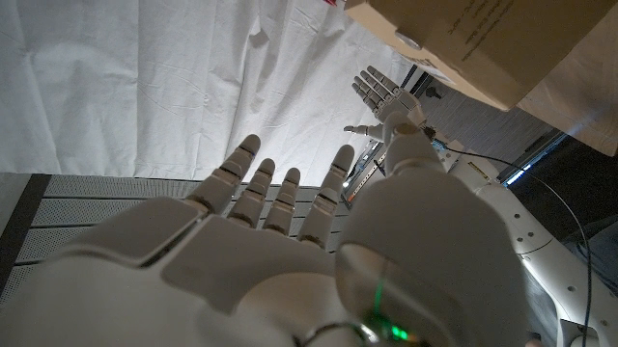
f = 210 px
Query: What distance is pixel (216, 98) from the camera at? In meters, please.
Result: 0.806 m
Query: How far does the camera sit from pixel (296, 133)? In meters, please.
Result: 1.051 m
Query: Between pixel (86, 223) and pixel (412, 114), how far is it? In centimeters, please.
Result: 180.3 cm
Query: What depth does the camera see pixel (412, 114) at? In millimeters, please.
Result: 435 mm
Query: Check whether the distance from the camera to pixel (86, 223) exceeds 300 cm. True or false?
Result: False
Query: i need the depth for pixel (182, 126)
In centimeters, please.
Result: 81.3 cm
